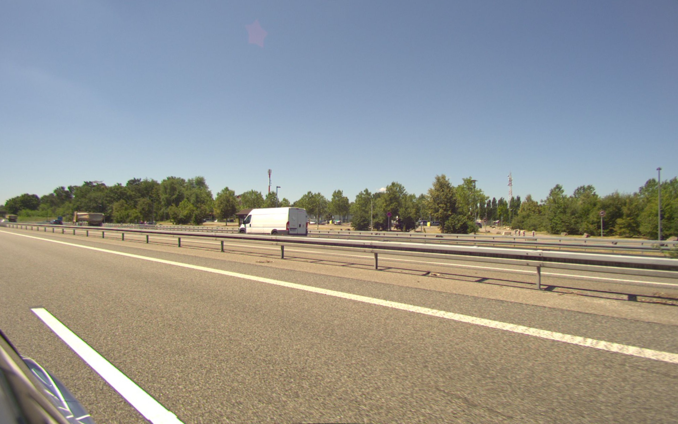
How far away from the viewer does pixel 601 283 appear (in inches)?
304

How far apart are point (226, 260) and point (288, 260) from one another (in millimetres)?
2056

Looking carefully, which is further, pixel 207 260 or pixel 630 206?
pixel 630 206

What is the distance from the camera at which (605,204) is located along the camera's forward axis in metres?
39.1

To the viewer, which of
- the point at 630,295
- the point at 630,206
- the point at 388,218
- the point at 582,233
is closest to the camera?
the point at 630,295

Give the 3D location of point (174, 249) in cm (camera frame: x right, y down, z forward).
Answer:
(-728, 174, 1611)

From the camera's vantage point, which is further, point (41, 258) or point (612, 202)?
point (612, 202)

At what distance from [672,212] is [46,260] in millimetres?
47393

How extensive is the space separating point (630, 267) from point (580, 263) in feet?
2.29

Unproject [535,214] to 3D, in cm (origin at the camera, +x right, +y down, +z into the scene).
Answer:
(3738, 69, 6518)

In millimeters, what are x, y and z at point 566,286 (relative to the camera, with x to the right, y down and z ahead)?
(4888, 1533, 7399)

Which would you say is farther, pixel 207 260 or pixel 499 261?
pixel 207 260

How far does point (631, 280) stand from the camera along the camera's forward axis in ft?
28.1

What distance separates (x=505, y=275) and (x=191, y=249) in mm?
13834

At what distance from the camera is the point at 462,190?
51.3 m

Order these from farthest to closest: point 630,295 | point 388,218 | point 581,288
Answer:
1. point 388,218
2. point 581,288
3. point 630,295

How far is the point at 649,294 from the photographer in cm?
651

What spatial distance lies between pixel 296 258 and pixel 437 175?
123 feet

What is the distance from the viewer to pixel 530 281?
7.97m

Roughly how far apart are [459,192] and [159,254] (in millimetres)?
46312

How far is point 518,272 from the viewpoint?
368 inches

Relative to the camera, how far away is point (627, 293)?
6444mm

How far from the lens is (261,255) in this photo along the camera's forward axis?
13635 millimetres
